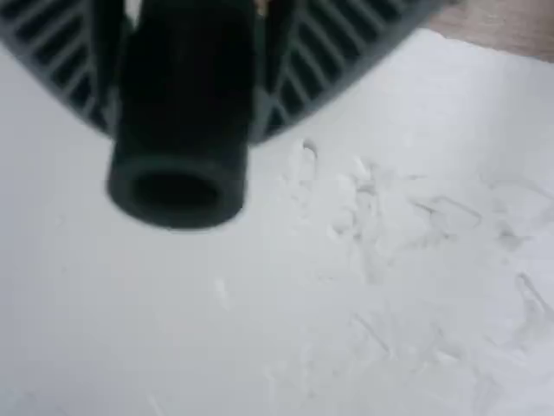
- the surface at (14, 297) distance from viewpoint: 8.9 in.
